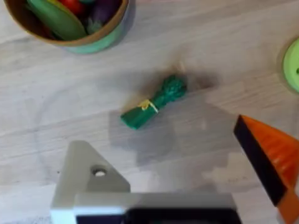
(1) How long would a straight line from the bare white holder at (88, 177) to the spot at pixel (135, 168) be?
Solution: Around 23.5 cm
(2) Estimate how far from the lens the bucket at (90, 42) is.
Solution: Around 24.8 cm
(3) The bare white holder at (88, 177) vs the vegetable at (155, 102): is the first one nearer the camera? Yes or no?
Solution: Yes
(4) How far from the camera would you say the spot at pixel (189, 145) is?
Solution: Around 33.3 cm
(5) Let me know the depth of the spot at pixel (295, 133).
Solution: Around 33.4 cm
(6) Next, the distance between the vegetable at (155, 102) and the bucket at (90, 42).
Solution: Around 11.4 cm
